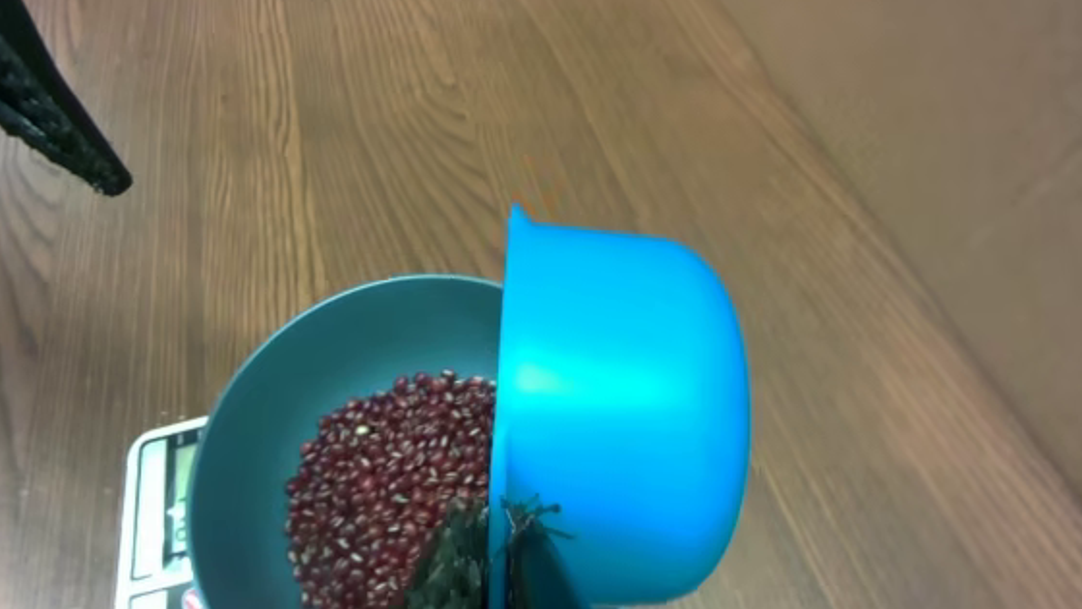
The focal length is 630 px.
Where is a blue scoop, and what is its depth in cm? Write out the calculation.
Location: (621, 406)
Endpoints: (497, 402), (748, 418)
Size in pixels = √((748 - 497)² + (418 - 402)²) = 252 px
Real size ≈ 4.1 cm
Depth = focal length × real size / size in pixels = 630 × 4.1 / 252 = 10.2 cm
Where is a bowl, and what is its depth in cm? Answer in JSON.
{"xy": [406, 325], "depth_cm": 29.0}
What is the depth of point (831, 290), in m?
0.402
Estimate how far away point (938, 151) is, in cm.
38.1
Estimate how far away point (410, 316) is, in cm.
28.6
